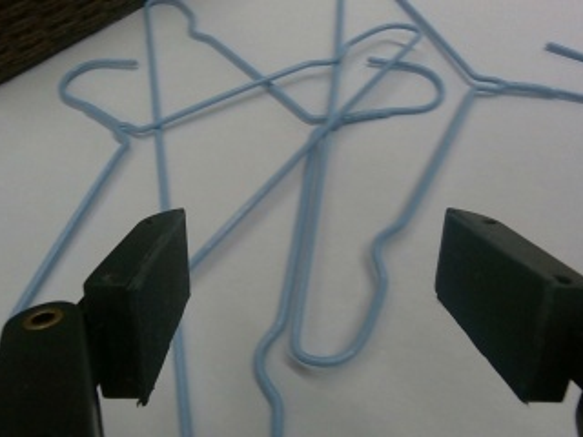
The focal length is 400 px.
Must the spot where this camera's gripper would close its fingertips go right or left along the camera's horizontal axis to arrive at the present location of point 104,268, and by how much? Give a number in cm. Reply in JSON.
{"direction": "left", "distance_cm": 3.9}

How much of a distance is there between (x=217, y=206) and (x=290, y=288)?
0.219 feet

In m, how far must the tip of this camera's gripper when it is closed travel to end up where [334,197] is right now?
0.121

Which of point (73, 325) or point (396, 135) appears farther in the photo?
point (396, 135)

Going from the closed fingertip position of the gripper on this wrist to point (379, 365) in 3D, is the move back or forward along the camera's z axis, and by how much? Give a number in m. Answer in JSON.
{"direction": "forward", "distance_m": 0.067}

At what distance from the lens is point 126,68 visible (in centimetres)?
30.3

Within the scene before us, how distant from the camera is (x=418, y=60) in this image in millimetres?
296

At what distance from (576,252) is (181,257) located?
207 mm

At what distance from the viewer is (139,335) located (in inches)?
2.71

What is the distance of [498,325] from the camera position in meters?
0.082

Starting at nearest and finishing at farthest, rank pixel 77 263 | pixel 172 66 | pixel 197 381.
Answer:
1. pixel 197 381
2. pixel 77 263
3. pixel 172 66

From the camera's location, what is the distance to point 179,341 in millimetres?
186

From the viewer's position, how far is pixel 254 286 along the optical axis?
0.662 ft

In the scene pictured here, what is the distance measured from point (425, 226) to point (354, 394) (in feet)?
0.317

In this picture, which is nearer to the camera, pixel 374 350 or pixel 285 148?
pixel 374 350

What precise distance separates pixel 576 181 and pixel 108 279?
0.257 metres

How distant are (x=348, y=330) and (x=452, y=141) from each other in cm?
14.1

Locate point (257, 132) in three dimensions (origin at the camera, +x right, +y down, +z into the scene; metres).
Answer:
(-0.022, -0.057, 0.261)

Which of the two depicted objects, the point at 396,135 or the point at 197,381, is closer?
the point at 197,381

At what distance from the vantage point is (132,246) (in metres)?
0.080

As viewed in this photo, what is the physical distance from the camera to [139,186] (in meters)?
0.240

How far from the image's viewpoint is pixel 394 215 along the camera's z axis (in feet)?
0.731

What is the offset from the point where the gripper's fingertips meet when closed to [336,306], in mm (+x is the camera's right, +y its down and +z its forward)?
(17, 37, 82)

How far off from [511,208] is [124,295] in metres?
0.217

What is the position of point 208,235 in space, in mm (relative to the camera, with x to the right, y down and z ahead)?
(-46, 10, 219)

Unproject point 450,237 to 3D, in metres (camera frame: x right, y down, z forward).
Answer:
(0.038, 0.005, 0.097)

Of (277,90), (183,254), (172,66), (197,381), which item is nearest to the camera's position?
(183,254)
